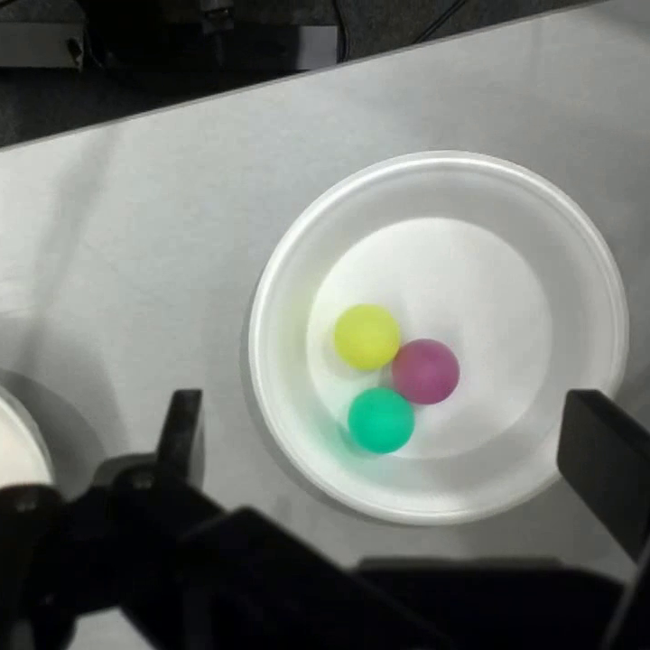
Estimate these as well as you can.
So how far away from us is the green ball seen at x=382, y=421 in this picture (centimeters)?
38
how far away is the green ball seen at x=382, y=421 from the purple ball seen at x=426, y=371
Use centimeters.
4
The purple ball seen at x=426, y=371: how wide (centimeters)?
4
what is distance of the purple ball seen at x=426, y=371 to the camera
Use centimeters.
38
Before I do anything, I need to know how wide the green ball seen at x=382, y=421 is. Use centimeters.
4
